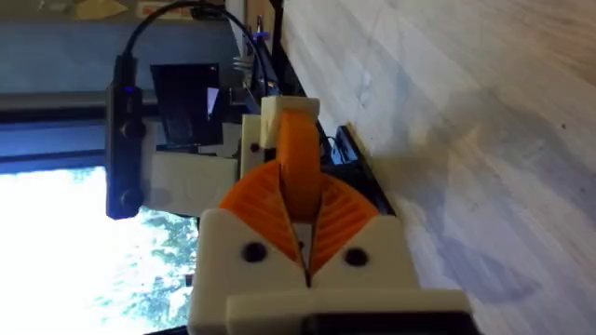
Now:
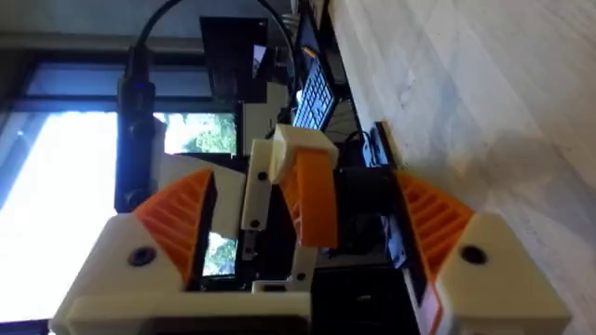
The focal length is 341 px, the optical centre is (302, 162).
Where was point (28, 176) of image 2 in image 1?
out of view
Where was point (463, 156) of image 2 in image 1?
[423, 129]
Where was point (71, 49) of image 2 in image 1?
[5, 111]
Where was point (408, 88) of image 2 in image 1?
[366, 88]
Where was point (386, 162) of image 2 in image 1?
[355, 158]
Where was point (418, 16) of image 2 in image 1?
[367, 27]
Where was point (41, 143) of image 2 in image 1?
out of view
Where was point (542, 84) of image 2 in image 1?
[474, 51]
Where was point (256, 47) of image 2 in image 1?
[209, 89]
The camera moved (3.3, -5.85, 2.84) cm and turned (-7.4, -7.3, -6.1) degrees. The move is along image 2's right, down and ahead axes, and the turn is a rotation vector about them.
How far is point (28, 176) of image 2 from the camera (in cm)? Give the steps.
In image 1: out of view, so can't triangulate
Depth ≈ 322.3 cm
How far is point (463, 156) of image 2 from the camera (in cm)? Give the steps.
In image 1: (423, 129)
Lens distortion: small
Corrected for the turn = (423, 129) rotated by (7.4, 7.3, 6.1) degrees = (483, 97)
Disparity in y = 97 - 156 = -59 px
Pixels from centre = 97 - 162 = -65 px
Depth = (focal length × move down - pixels from centre × move ahead) / disparity = (341 × (-5.85) - (-65) × 2.84) / (-59) = (-1994.85 - (-184.6)) / (-59) = -1810.25 / (-59) = 30.7 cm
